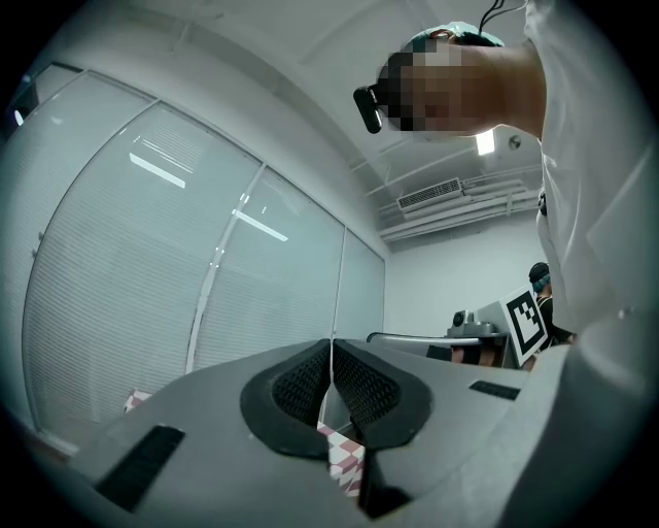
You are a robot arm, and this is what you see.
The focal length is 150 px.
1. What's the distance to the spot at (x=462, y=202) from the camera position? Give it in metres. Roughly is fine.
1.6
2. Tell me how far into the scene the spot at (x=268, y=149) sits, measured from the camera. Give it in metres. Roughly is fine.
1.1
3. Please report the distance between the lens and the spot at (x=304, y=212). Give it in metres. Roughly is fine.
1.3
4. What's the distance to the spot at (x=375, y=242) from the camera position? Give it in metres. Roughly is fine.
2.3
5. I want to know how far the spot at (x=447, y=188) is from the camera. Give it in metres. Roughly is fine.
1.6
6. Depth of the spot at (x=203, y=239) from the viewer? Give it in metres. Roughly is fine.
0.7
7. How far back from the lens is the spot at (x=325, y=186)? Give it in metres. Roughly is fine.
1.6
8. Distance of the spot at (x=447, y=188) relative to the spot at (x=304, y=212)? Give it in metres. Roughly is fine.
1.8
